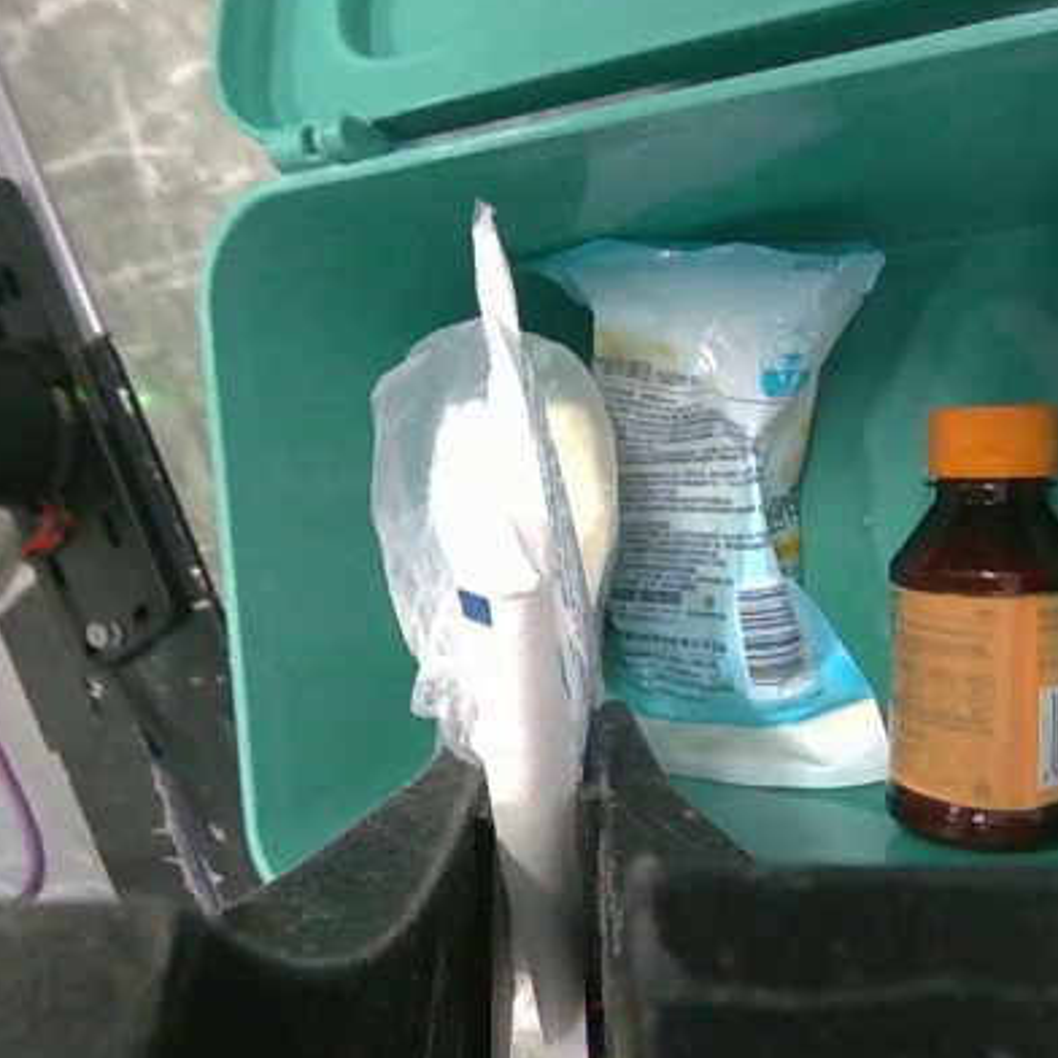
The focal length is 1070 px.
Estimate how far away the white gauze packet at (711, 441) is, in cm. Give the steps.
Actual size: about 14.0 cm
Edges: (709, 248), (715, 777)
Size in the image = sqrt((715 - 709)^2 + (777 - 248)^2) = 529 px
Depth = focal length * actual size / size in the image = 1070 * 14.0 / 529 = 28.3 cm
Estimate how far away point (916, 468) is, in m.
0.275
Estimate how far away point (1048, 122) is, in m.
0.180
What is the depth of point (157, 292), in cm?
40.0
